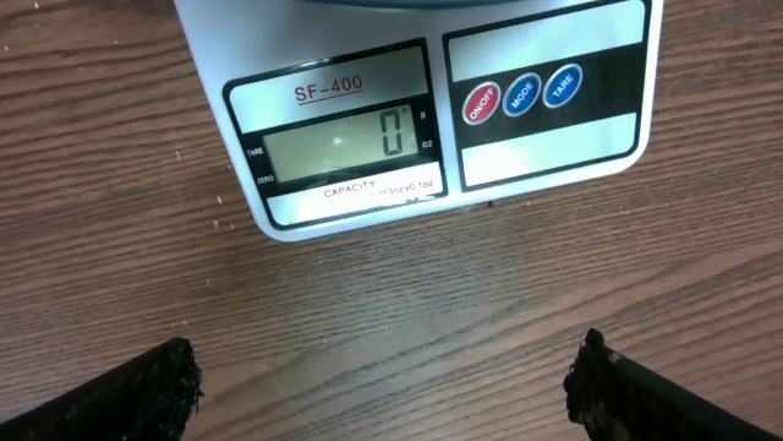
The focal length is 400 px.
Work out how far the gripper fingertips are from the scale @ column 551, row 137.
That's about 10.0 cm.
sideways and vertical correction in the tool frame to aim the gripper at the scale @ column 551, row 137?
Go 5.9 cm to the right and 3.6 cm up.
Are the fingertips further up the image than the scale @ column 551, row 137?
No.
